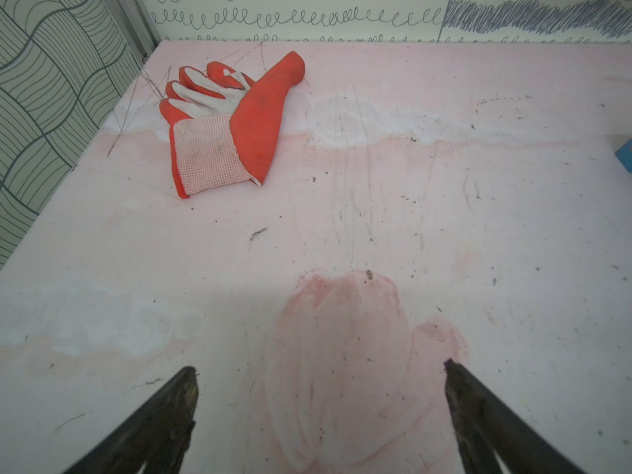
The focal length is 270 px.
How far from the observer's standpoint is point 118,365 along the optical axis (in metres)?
0.155

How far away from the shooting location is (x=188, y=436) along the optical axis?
92 mm

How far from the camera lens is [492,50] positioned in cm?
28.6

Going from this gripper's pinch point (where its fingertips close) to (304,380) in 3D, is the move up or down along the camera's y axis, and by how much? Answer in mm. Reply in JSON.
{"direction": "down", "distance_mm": 24}

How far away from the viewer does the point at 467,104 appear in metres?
0.246

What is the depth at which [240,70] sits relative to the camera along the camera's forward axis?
0.961ft

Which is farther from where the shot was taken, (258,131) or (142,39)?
(142,39)

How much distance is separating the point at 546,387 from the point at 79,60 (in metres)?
0.479

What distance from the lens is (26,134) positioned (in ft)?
0.809

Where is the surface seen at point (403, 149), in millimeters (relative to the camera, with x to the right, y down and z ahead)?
(74, -69, 223)

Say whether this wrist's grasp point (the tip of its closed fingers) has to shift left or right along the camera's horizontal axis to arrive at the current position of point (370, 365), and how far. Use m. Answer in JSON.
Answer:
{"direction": "right", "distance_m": 0.028}

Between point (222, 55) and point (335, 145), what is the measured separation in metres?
0.196

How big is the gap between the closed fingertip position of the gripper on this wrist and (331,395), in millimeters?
54

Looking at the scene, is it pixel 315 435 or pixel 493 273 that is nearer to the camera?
pixel 315 435

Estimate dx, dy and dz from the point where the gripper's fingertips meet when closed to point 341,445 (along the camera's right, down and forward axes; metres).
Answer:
(0.010, 0.046, 0.034)

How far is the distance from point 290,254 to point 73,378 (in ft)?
0.448

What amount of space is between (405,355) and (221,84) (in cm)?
26.3

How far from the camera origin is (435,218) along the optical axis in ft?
0.618

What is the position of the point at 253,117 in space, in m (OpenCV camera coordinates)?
(-0.050, -0.090, 0.212)

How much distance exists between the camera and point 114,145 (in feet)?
0.799

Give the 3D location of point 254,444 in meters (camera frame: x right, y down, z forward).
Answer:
(-0.030, 0.095, 0.133)

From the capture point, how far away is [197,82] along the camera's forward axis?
0.815 feet

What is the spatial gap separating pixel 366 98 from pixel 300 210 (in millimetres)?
139

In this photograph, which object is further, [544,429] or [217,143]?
[217,143]

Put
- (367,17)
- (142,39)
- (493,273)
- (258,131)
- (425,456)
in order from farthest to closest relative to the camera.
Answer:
(142,39)
(367,17)
(258,131)
(493,273)
(425,456)

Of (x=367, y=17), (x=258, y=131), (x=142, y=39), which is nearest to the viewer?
(x=258, y=131)

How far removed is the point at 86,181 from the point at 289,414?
0.234 meters
